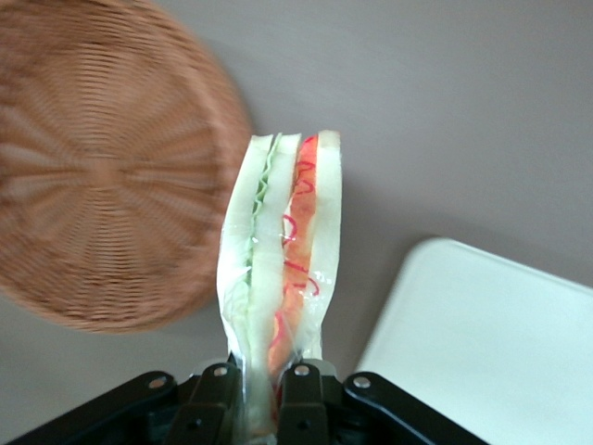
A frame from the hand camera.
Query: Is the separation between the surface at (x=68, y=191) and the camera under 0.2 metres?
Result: No.
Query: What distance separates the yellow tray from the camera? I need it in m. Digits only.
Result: Not in frame.
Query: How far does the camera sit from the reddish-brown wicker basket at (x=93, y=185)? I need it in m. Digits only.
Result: 0.340
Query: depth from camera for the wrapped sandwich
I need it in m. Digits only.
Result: 0.135
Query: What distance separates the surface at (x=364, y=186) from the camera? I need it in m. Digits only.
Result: 0.332
